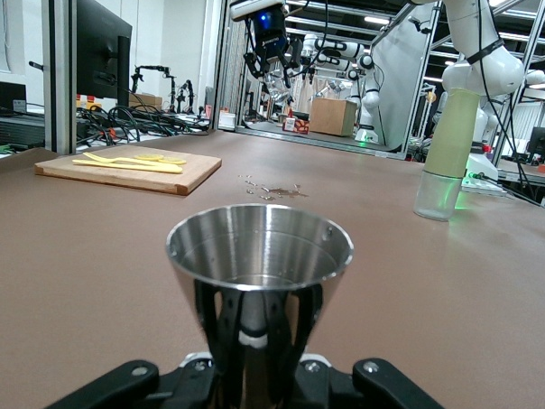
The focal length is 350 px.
Question: Does the shiny metal cone-shaped cup at (259, 255) fall at a range of less than 0.19 m from the camera?
1) No
2) Yes
Answer: 2

Question: depth check: point (234, 222) vs point (122, 103), which is farther
1) point (234, 222)
2) point (122, 103)
Answer: 2

Question: Is point (215, 83) in front of point (429, 223), as seen from the camera?
1) No
2) Yes
Answer: 1

Question: Guess how far point (140, 188) is from the lens.
1) 0.394 m
2) 0.776 m
3) 0.281 m
4) 0.553 m
Answer: 4

Question: Measure the shiny metal cone-shaped cup at (259, 255) to point (140, 188), straight line.
1) 0.718 m
2) 0.320 m
3) 0.480 m
4) 0.214 m
Answer: 3

Question: Measure point (380, 288) to point (122, 103), straight line.
1) 3.657 m
2) 2.204 m
3) 1.328 m
Answer: 3

Question: Compute the depth of point (380, 288) in camera coordinates.
1) 0.059 m
2) 0.105 m
3) 0.189 m
4) 0.338 m
Answer: 4

Question: For this image, determine the depth of point (212, 263).
1) 0.113 m
2) 0.037 m
3) 0.021 m
4) 0.065 m
Answer: 1

